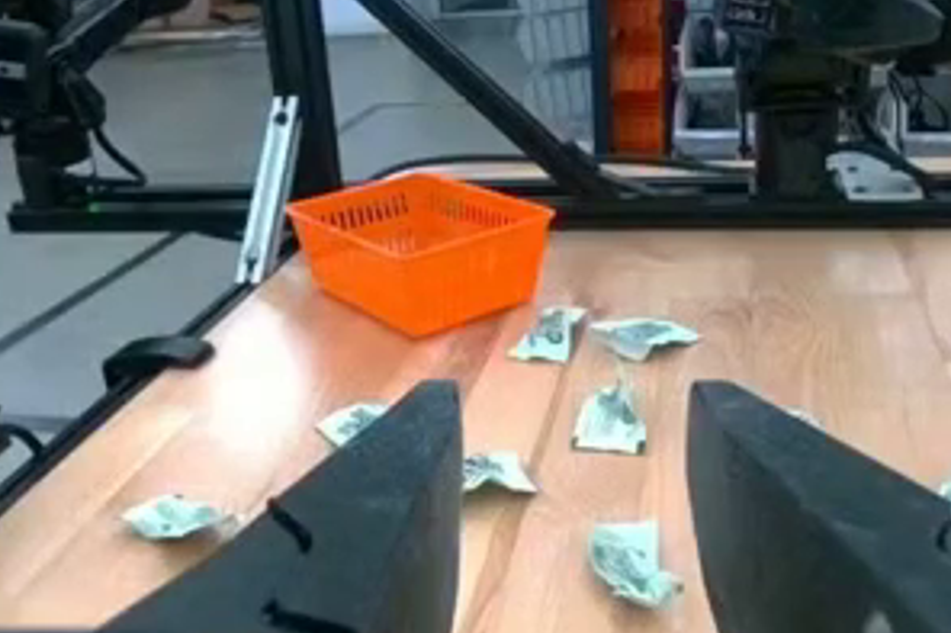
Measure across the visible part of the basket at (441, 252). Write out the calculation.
Real span ~ 15.8 cm
Opposite edges: (316, 279), (550, 221)
Span in the image = sqrt((550 - 316)**2 + (279 - 221)**2) = 241 px
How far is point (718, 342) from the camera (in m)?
0.567
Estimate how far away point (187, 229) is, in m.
0.861
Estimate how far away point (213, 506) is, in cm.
45.0
